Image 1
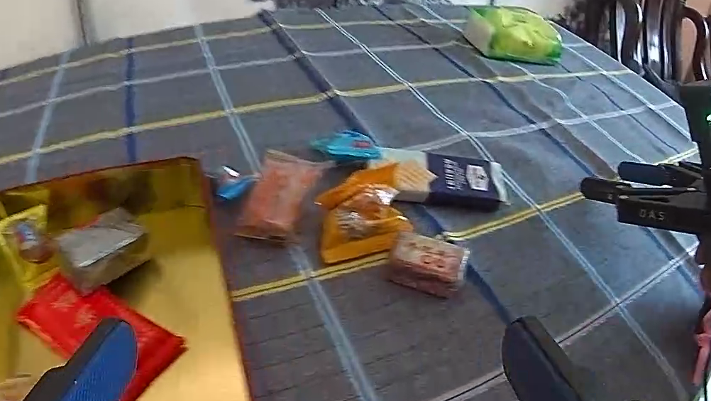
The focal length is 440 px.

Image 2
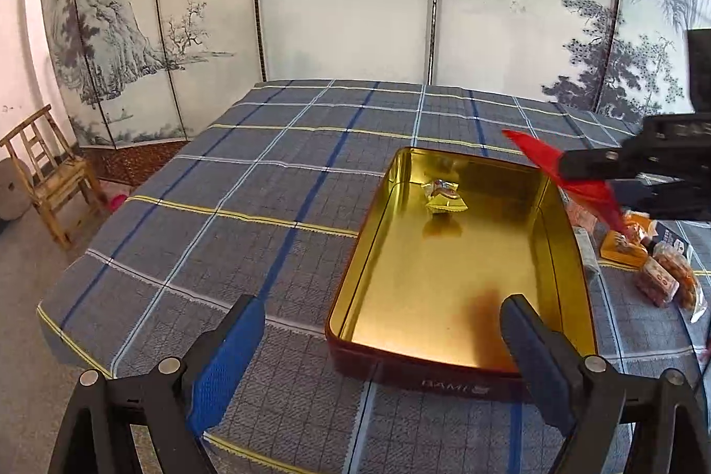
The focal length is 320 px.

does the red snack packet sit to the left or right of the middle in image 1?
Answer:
left
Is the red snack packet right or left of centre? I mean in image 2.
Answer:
right
